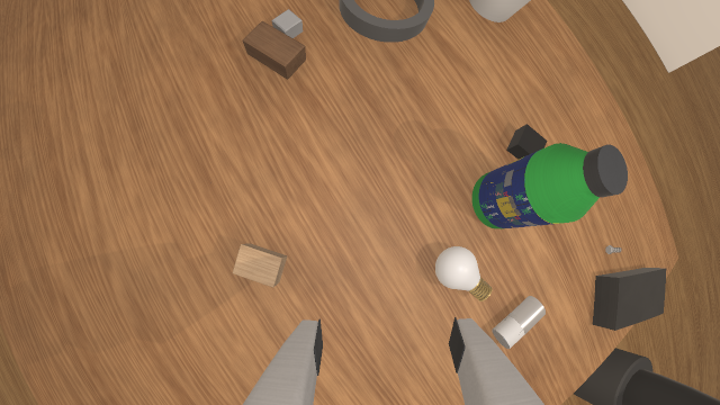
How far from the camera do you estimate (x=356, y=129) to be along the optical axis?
0.290m

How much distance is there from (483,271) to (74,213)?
0.418 meters

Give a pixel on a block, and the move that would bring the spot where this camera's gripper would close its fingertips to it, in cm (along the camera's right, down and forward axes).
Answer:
(260, 264), offset (-8.6, -1.0, 10.0)

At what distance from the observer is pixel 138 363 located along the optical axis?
0.241m

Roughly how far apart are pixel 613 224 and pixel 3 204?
75.8 cm

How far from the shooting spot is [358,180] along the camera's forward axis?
0.285m

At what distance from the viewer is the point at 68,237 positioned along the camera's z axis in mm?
246

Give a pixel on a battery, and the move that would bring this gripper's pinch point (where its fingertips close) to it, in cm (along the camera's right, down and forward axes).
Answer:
[519,322], offset (13.4, 5.3, 12.8)

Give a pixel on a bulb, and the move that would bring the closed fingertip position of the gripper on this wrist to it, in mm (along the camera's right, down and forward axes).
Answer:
[461, 272], offset (69, -1, 115)

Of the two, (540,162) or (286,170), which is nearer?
(540,162)

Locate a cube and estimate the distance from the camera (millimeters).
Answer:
(288,24), 274 millimeters

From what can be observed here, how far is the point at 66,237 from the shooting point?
24.5cm

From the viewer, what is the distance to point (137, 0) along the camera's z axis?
28.3 centimetres

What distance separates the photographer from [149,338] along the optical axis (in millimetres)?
246

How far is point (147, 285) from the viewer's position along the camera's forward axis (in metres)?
0.253

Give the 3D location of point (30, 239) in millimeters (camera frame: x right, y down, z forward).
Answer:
(-377, 42, 237)

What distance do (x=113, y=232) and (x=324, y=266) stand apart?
21.2cm

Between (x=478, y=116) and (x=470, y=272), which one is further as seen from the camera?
(x=478, y=116)

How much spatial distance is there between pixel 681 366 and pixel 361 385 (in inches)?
80.27

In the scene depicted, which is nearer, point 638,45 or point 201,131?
point 201,131

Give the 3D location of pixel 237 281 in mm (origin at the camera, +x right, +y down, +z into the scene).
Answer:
(-105, 68, 264)

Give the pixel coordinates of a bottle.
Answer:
(549, 186)

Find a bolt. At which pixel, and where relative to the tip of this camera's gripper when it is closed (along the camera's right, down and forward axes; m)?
(612,249), offset (0.281, -0.002, 0.165)
